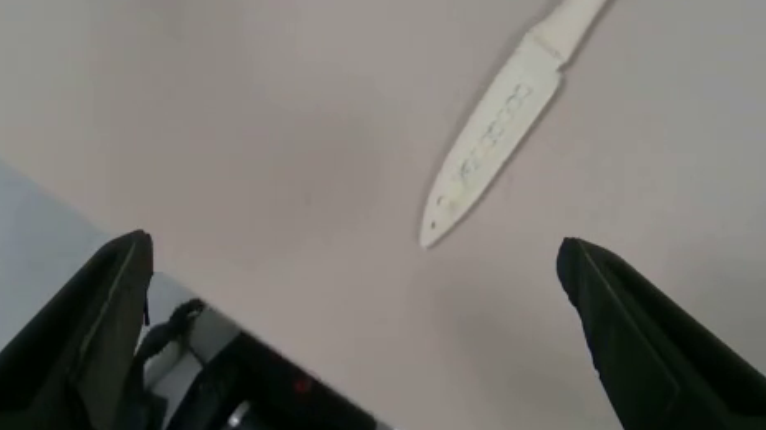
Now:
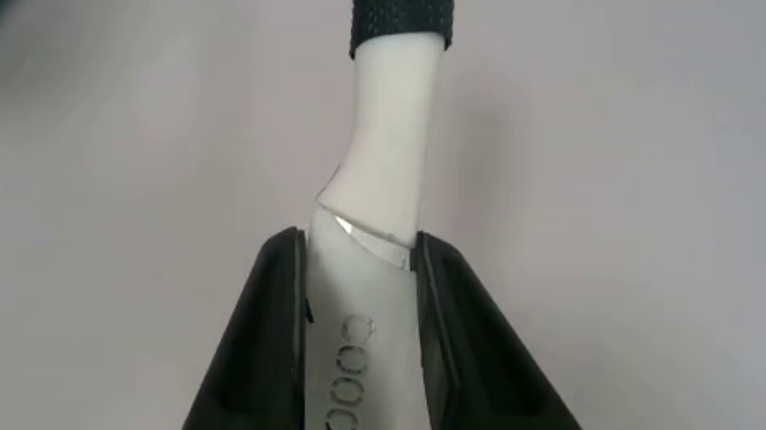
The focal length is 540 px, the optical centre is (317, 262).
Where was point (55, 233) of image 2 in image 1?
[299, 0]
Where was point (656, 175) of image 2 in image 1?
out of view
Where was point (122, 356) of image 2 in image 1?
[362, 86]
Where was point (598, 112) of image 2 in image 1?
out of view
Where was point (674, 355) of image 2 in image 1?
out of view
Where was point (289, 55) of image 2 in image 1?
out of view
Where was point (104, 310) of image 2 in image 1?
[344, 54]
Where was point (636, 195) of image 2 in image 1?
out of view
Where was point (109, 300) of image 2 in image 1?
[347, 46]
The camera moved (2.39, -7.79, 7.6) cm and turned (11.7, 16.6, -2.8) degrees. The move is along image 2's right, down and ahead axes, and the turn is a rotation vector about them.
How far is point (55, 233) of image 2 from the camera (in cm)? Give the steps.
Match in image 1: (299, 0)
Lens distortion: small
With the camera's turn undone = (299, 0) rotated by (-11.7, -16.6, 2.8) degrees = (154, 113)
Shift in y = 113 − 233 = -120 px
Pixels from centre = 113 − 262 = -149 px
Depth = (focal length × move down − pixels from centre × move ahead) ÷ shift = (540 × (-7.79) − (-149) × 7.6) ÷ (-120) = (-4206.6 − (-1132.4)) ÷ (-120) = -3074.2 ÷ (-120) = 25.6 cm
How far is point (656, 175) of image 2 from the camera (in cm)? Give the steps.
Match in image 1: out of view, so can't triangulate
Depth by eye ≈ 27.5 cm
